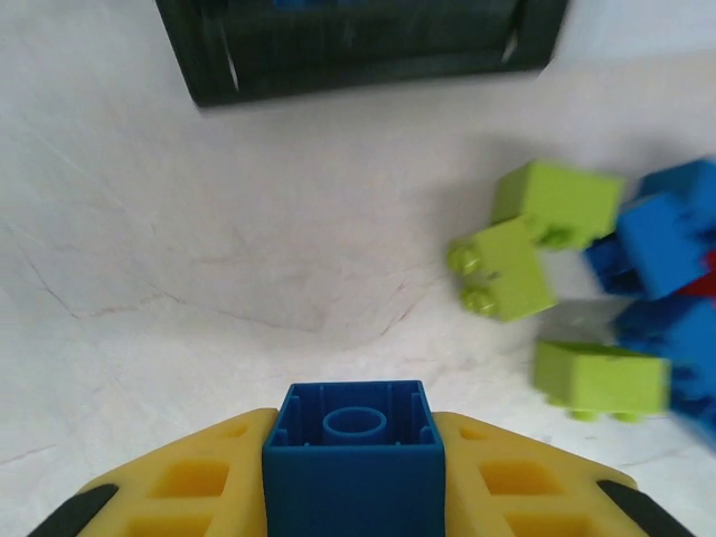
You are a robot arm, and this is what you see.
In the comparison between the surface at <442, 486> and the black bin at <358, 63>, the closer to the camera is the surface at <442, 486>.
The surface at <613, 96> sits 178 mm from the camera.
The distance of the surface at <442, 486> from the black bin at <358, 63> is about 124 mm.
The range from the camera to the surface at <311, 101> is 172 mm.
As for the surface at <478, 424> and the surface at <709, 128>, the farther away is the surface at <709, 128>.
